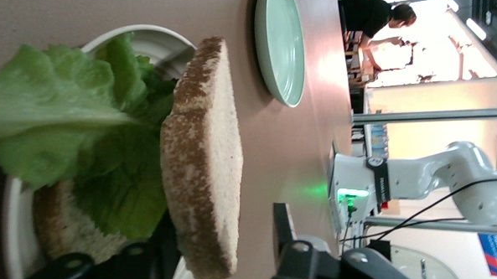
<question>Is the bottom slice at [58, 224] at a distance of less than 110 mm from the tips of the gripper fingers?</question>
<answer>yes</answer>
